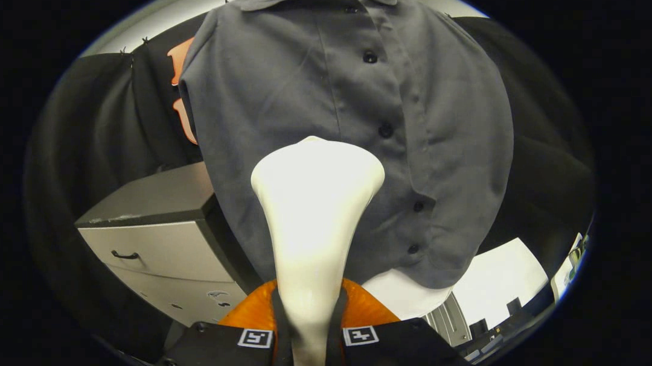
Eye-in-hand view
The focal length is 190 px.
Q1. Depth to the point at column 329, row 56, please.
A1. That's 17.9 centimeters.

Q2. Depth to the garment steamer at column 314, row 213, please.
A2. That's 11.9 centimeters.

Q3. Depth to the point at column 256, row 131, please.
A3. That's 20.5 centimeters.

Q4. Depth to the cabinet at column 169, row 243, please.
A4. That's 23.3 centimeters.

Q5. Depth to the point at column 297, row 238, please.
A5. That's 11.3 centimeters.

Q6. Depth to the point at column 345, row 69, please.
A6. That's 18.3 centimeters.

